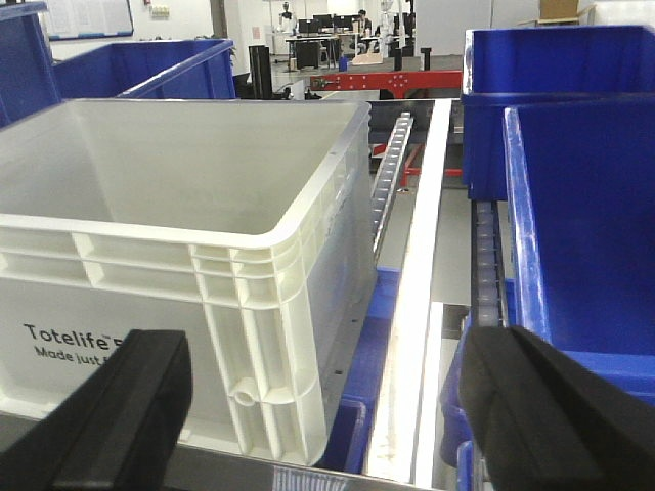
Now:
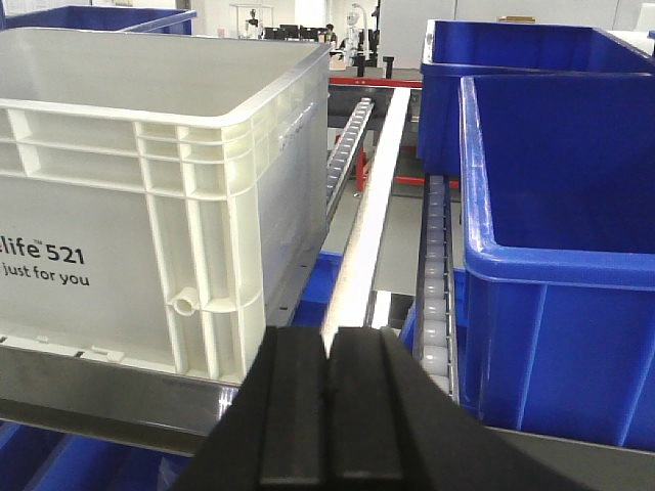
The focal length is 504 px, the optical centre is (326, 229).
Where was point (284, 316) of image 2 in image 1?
[339, 382]
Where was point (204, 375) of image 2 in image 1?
[267, 455]
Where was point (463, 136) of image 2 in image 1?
[509, 191]
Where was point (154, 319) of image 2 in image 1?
[216, 404]
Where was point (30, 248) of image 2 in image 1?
[99, 341]
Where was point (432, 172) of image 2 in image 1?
[479, 199]
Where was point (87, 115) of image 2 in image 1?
[145, 238]
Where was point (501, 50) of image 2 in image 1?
[545, 56]
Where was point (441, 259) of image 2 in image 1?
[493, 303]
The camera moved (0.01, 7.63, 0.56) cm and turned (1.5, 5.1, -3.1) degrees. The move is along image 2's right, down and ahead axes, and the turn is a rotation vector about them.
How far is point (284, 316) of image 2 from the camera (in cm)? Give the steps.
In image 1: (339, 382)
Lens distortion: small
Without the rotation = (339, 382) rotated by (-1.5, -5.1, 3.1) degrees = (285, 396)
Disparity in y = 396 - 316 = 80 px
Pixels from centre = 396 - 229 = 167 px
Depth = (focal length * move down - pixels from centre * move ahead) / disparity = (504 * 7.63 - 167 * 0.56) / 80 = (3845.52 - 93.52) / 80 = 3752 / 80 = 46.9 cm
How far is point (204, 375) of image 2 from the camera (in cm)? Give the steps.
In image 1: (267, 455)
Lens distortion: small
Without the rotation = (267, 455) rotated by (-1.5, -5.1, 3.1) degrees = (207, 470)
Disparity in y = 470 - 375 = 95 px
Pixels from centre = 470 - 229 = 241 px
Depth = (focal length * move down - pixels from centre * move ahead) / disparity = (504 * 7.63 - 241 * 0.56) / 95 = (3845.52 - 134.96) / 95 = 3710.56 / 95 = 39.1 cm
